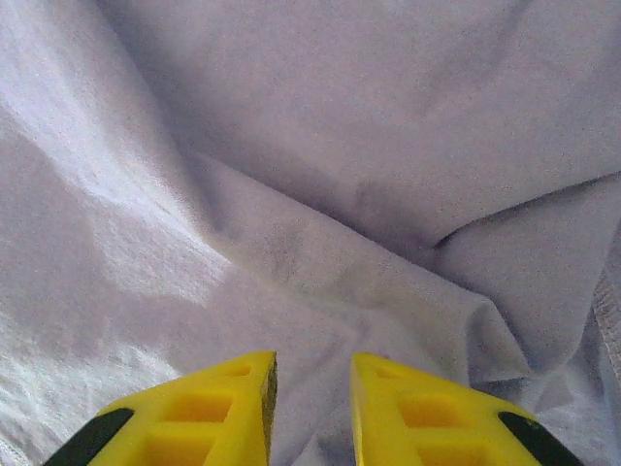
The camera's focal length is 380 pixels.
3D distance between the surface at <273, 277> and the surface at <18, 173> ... 0.158 meters
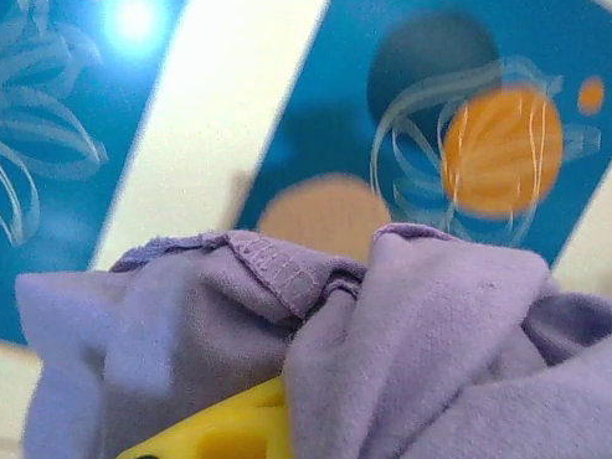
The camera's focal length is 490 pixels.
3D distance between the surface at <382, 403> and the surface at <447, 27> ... 0.530 meters
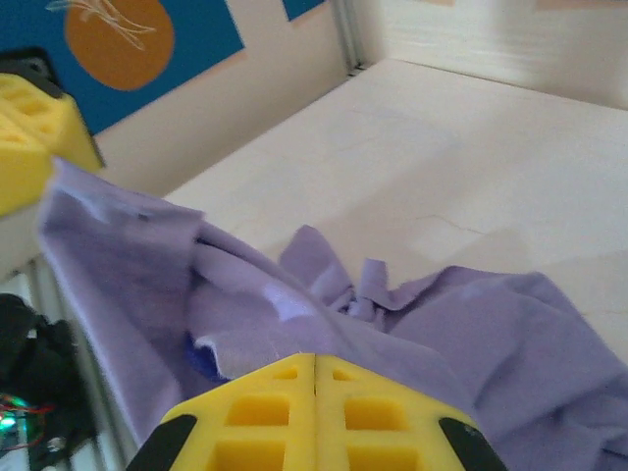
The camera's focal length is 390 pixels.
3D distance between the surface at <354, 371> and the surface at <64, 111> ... 0.148 meters
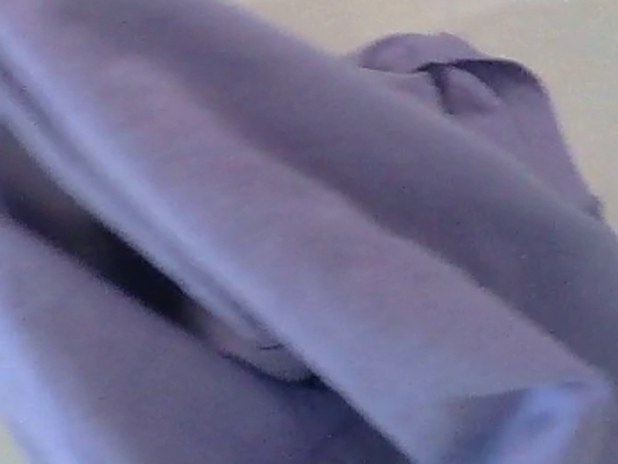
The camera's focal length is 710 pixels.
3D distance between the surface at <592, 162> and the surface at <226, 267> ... 0.289 meters
